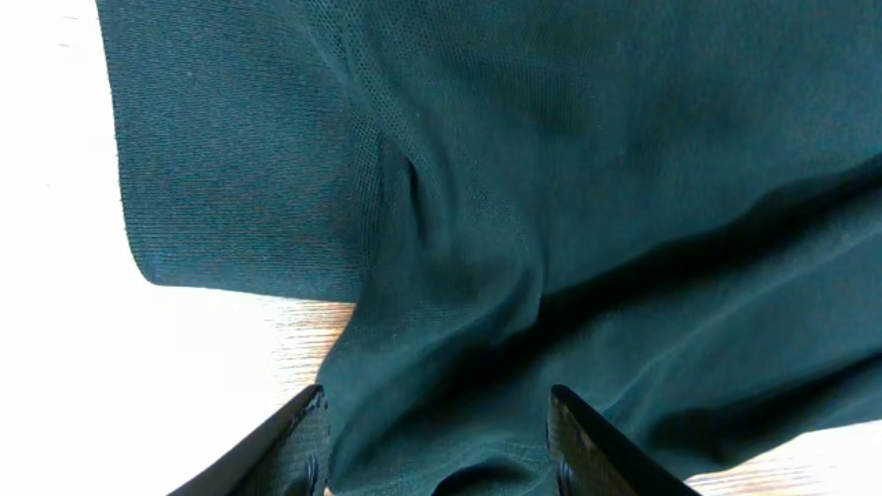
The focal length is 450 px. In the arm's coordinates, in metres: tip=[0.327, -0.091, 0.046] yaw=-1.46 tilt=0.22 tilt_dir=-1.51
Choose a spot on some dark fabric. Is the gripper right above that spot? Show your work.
Dark fabric: at (561, 177)
Where the gripper would land: (404, 287)
Error right in the image ≈ 0.054 m
Error up in the image ≈ 0.029 m
Image right, in the arm's axes = (cos(yaw), sin(yaw)) = (cos(-1.46), sin(-1.46)) = (0.111, -0.994)
Image up, in the arm's axes = (-sin(yaw), cos(yaw)) = (0.994, 0.111)
Move = error right × image right + error up × image up = 0.054 × (0.111, -0.994) + 0.029 × (0.994, 0.111) = (0.035, -0.050) m
Target = tip + move = (0.327, -0.091) + (0.035, -0.050) = (0.362, -0.141) m
Length of the move = √(0.035² + (-0.050)²) = 0.061 m
Lined up (within 0.02 m)? 0.061 ≥ 0.02, so no
